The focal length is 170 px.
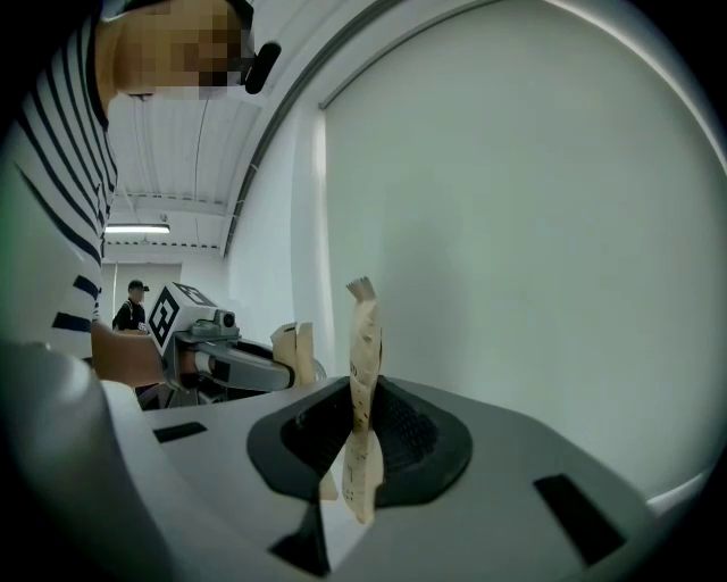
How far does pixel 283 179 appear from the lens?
73.2 cm

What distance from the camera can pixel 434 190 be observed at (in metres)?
0.40

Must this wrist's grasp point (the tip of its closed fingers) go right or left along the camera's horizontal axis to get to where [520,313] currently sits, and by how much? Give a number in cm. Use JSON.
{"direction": "right", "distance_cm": 32.1}

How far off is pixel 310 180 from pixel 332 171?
11.4 cm

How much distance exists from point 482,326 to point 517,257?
0.16 m

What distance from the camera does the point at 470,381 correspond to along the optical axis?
33.2 centimetres

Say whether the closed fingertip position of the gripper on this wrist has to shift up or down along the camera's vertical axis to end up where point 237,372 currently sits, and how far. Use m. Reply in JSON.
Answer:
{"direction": "down", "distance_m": 0.022}

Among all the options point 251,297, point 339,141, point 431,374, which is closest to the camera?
point 431,374

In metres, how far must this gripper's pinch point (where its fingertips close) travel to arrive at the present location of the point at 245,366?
0.11

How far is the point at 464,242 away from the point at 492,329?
20.2cm

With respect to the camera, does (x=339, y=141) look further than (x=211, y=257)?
No

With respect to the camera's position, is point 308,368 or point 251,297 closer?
point 308,368

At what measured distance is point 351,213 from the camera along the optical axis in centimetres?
62.1

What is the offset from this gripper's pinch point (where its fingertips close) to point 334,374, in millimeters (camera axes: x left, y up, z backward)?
(117, -293, -562)

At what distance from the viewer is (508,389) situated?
0.895ft

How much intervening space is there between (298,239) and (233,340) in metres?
0.54

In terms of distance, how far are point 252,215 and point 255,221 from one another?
0.606ft

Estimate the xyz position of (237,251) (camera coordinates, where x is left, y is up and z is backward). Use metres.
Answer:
(1.594, 0.502, -1.856)

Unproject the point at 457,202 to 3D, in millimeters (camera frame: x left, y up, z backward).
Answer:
(-226, 216, -361)

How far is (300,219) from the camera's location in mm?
662

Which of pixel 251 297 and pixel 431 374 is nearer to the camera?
pixel 431 374

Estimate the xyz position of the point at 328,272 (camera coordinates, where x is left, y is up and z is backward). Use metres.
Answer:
(0.148, 0.080, -0.705)

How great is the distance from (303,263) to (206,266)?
4082 millimetres

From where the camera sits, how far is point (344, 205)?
2.131 ft

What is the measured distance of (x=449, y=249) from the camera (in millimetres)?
380

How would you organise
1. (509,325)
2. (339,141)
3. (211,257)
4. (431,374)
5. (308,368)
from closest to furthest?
1. (308,368)
2. (509,325)
3. (431,374)
4. (339,141)
5. (211,257)

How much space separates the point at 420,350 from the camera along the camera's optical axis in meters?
0.42
